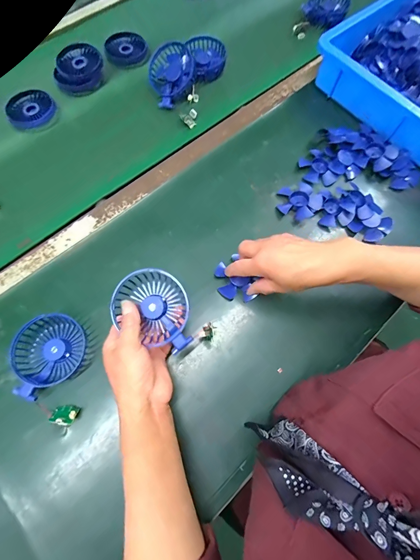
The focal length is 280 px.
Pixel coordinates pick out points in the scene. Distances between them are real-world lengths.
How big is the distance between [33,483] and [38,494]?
0.014m

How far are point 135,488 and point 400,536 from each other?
21.4 cm

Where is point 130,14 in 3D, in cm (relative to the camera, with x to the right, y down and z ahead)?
(-19.1, -63.4, 66.9)

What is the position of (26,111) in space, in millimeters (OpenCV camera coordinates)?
(-335, -307, 511)

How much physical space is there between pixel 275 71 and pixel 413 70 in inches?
12.48

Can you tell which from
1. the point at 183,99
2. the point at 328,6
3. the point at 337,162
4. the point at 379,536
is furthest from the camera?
the point at 328,6

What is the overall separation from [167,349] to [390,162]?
1.561 feet

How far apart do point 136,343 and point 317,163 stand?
17.03 inches

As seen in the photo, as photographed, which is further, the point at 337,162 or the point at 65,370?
the point at 337,162

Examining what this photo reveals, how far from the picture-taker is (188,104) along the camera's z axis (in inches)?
21.21

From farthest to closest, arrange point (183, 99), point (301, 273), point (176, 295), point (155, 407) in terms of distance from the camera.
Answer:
point (183, 99), point (176, 295), point (301, 273), point (155, 407)

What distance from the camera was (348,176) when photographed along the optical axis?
0.487 metres

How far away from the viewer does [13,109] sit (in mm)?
508

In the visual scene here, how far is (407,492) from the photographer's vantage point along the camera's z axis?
0.194 meters

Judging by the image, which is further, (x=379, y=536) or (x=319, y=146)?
(x=319, y=146)

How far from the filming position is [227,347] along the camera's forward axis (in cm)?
39.3

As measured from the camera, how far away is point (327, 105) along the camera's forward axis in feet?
1.810

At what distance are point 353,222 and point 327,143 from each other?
0.156 meters

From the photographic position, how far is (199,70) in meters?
0.546

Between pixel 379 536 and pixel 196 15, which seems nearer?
pixel 379 536

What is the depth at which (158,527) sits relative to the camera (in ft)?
0.845

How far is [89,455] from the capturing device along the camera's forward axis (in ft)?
1.106

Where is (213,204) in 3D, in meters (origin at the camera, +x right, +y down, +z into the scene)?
(0.005, -0.121, 0.450)
